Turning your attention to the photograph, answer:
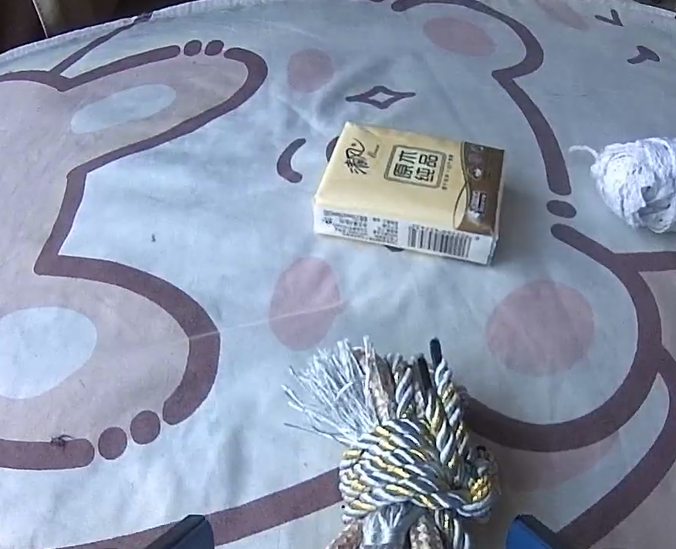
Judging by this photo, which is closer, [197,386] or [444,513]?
[444,513]

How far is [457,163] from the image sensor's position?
0.239 meters

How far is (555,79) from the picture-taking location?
33.4 centimetres

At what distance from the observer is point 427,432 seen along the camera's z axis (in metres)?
0.157

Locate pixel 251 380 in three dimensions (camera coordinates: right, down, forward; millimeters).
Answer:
(-32, 38, 207)

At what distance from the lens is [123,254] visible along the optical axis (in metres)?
0.251

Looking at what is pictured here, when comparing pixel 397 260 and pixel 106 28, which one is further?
pixel 106 28

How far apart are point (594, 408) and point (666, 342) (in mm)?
51

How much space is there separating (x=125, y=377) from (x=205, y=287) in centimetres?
5.0

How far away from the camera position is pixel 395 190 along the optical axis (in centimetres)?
23.1

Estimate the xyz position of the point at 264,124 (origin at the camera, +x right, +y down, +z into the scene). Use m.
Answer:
(-0.039, -0.082, 0.302)

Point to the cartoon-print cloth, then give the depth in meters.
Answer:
(55,230), 0.265 meters

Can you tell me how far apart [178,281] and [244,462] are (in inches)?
3.42

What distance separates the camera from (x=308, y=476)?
0.607 feet

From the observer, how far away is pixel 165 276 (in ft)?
0.789

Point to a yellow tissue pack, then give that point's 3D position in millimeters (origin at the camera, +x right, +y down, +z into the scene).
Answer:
(414, 203), at (30, -28, 227)

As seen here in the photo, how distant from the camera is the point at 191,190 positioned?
0.893 ft

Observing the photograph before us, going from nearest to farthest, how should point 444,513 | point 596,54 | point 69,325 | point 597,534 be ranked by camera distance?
1. point 444,513
2. point 597,534
3. point 69,325
4. point 596,54

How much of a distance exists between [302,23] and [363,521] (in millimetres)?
323
